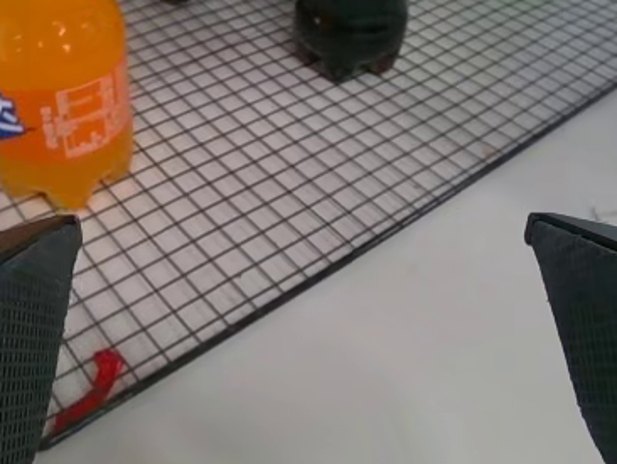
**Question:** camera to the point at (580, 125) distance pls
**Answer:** 341 mm

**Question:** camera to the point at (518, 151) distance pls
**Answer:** 320 mm

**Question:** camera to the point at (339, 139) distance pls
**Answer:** 316 mm

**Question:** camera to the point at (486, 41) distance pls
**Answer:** 390 mm

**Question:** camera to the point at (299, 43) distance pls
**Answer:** 343 mm

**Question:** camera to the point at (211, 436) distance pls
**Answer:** 211 mm

